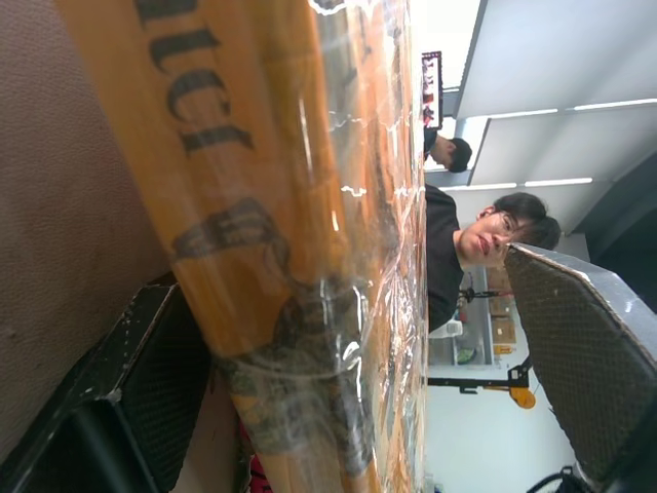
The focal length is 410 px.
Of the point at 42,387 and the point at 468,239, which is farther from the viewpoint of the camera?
the point at 468,239

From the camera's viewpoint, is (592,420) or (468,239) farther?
(468,239)

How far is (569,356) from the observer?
0.073 m

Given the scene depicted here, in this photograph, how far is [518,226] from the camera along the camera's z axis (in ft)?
3.365

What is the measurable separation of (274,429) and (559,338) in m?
0.055

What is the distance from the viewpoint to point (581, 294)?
0.070 meters

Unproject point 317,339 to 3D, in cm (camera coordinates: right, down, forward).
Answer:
(-0.2, 1.3, 5.8)

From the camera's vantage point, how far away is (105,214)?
0.075 metres

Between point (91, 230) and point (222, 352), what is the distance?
3.5 cm

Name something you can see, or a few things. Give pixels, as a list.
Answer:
- person (482, 236)

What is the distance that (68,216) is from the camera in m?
0.069

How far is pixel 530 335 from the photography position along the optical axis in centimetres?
8.9

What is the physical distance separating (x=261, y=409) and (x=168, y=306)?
2.4 centimetres

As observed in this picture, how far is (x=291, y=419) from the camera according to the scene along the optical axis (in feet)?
0.204

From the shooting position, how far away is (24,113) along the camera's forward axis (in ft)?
0.210

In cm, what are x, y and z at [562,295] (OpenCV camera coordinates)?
(4.4, 0.9, 7.6)
